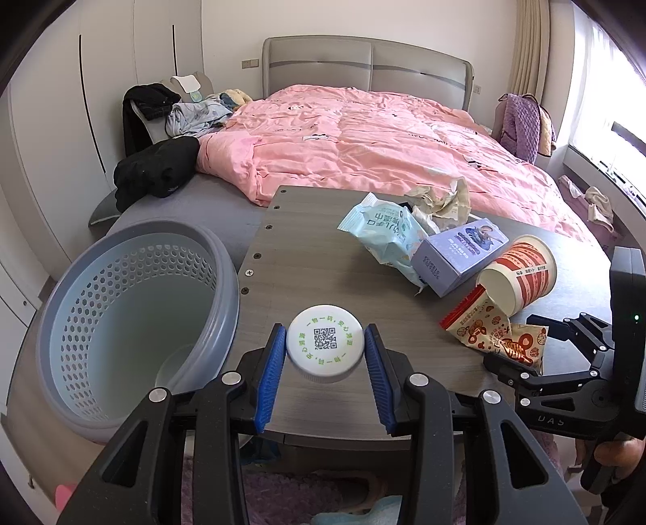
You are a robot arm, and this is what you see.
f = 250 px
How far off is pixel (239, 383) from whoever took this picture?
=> 0.073 m
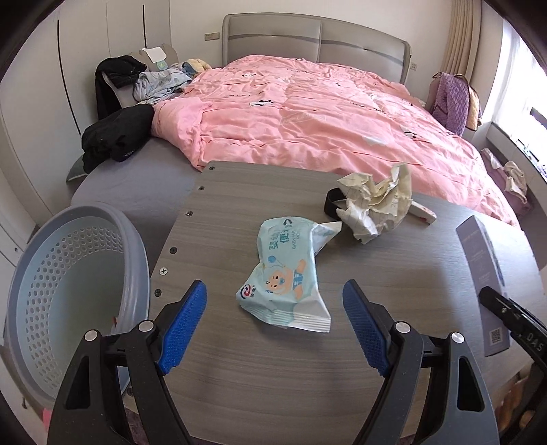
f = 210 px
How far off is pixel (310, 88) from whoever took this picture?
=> 0.855 m
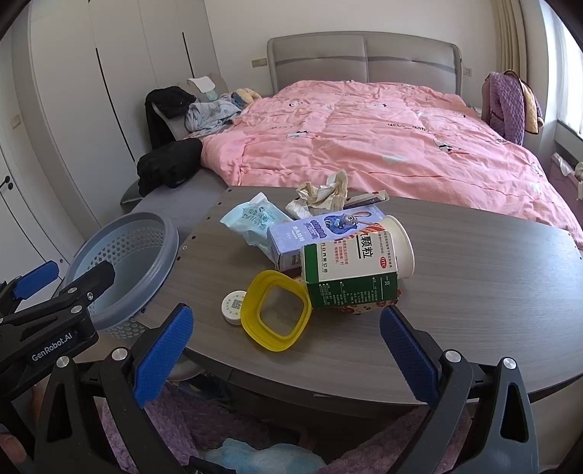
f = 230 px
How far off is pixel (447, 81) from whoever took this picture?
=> 1.413 m
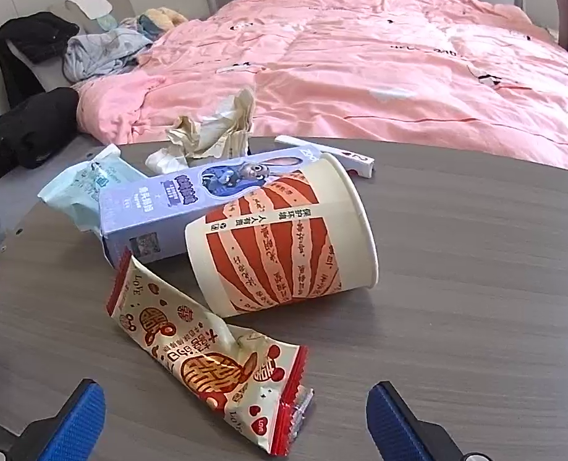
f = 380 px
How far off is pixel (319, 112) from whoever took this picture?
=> 0.591 m
